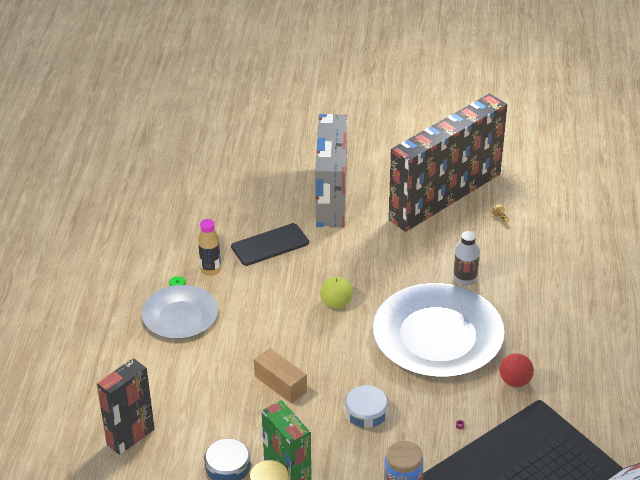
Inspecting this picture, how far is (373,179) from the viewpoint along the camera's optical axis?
323.6 centimetres

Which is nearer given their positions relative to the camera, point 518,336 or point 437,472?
point 437,472

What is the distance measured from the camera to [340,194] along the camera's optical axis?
3047 mm

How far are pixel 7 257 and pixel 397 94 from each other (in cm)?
105.6

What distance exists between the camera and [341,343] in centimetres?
284.2

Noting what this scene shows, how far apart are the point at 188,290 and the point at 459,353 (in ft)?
1.91

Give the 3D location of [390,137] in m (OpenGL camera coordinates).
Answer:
(0.169, 0.245, -3.355)

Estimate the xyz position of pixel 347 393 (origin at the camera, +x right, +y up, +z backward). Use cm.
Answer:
(5.3, -29.5, -269.7)

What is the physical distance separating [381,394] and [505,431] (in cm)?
24.5

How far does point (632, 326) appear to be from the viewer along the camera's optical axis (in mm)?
2873

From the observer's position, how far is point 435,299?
115.06 inches

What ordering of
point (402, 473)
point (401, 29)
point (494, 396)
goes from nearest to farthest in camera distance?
1. point (402, 473)
2. point (494, 396)
3. point (401, 29)

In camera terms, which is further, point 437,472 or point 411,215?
point 411,215

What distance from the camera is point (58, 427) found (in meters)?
2.68

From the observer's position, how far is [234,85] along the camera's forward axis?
3521 millimetres

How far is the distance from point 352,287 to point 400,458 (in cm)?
60.7

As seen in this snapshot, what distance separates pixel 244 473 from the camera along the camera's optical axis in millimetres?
2574

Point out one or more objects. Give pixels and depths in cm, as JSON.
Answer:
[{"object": "plate", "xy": [438, 329], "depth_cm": 286.4}, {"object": "block", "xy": [280, 375], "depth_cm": 270.9}]
